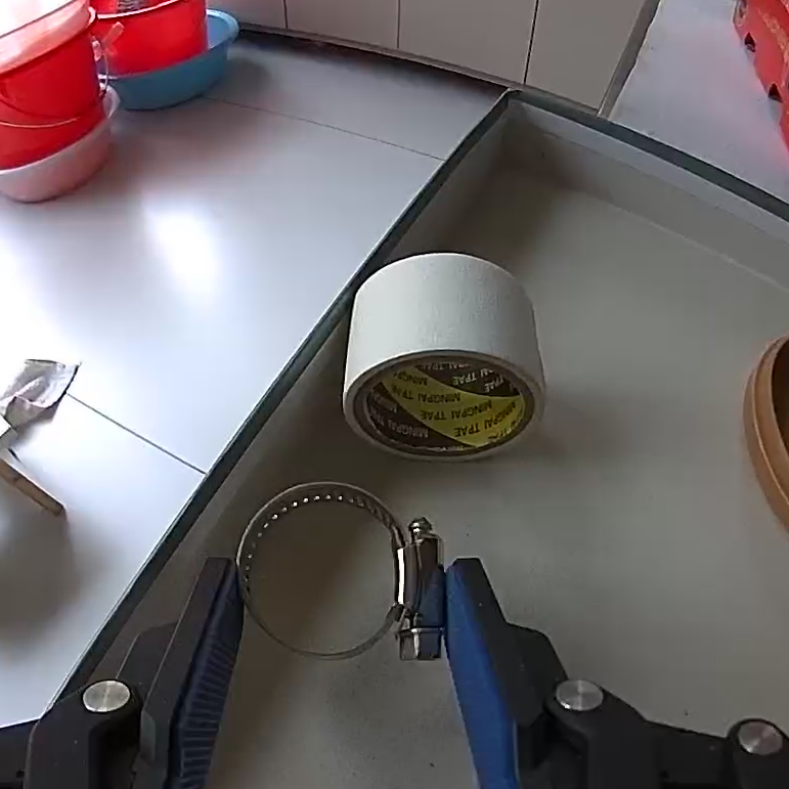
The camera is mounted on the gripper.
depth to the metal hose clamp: 128 mm
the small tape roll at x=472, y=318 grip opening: 43 mm
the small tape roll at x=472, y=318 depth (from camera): 132 mm
